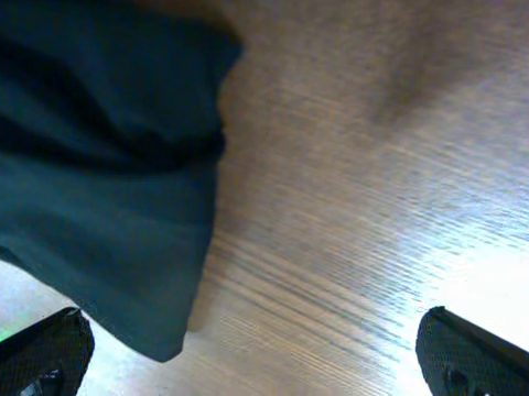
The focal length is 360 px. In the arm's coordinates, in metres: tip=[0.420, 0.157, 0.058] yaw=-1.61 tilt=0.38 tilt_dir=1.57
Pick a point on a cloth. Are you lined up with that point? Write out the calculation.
Cloth: pixel (63, 114)
Where the gripper would land: (311, 217)
Gap right in the image: about -0.110 m
Gap up in the image: about 0.037 m
Image right, in the arm's axes = (cos(yaw), sin(yaw)) = (cos(-1.61), sin(-1.61)) = (-0.039, -0.999)
Image up, in the arm's axes = (-sin(yaw), cos(yaw)) = (0.999, -0.039)
Move = gap right * image right + gap up * image up = -0.110 * (-0.039, -0.999) + 0.037 * (0.999, -0.039) = (0.041, 0.108) m
New position = tip + move = (0.420, 0.157) + (0.041, 0.108) = (0.461, 0.265) m
Length of the move = sqrt(0.041^2 + 0.108^2) = 0.116 m
Lined up (within 0.02 m)? 0.116 >= 0.02, so no
